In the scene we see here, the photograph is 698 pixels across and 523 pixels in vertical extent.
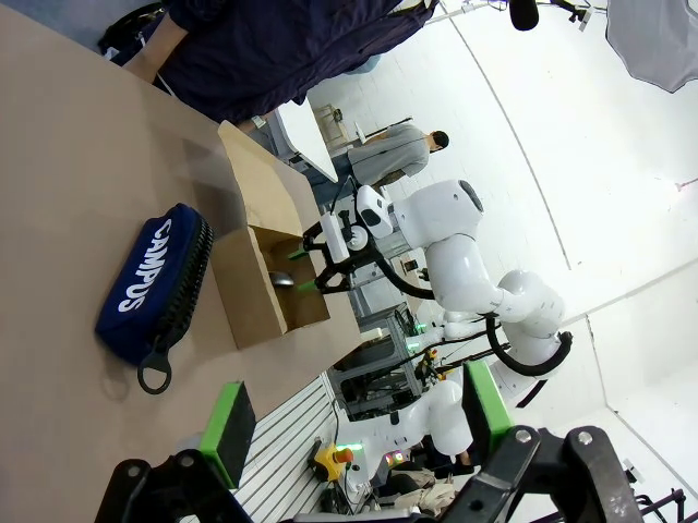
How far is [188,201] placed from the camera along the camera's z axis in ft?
1.993

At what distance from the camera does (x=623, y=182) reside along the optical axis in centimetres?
346.5

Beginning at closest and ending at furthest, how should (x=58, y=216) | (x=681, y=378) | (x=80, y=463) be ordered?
(x=80, y=463) < (x=58, y=216) < (x=681, y=378)

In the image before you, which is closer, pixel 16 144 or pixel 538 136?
pixel 16 144

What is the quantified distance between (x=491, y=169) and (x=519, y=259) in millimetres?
1006

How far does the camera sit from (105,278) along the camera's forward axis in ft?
1.282

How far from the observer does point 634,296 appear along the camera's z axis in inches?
137.40

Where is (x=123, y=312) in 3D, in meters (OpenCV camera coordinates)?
(-0.230, 0.046, 0.356)

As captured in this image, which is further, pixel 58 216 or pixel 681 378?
pixel 681 378

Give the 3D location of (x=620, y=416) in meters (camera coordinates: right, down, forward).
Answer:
(2.802, 1.550, 3.219)

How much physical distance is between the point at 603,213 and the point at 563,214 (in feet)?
1.543

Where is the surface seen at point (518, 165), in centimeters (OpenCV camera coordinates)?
(179.3, -108.7, 385.1)

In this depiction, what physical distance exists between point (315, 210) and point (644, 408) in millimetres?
3972

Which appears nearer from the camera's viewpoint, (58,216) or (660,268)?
(58,216)

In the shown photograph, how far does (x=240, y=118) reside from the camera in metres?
0.867

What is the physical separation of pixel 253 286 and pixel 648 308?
444.6cm

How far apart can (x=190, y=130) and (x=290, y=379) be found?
0.514 m

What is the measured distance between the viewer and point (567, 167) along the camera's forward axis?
3676mm

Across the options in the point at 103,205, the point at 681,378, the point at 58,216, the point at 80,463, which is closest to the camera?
the point at 80,463

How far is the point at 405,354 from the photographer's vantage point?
256.1cm

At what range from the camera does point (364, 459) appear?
102.5cm

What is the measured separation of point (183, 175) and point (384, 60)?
14.372 ft

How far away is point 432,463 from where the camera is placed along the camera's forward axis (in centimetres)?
280.2
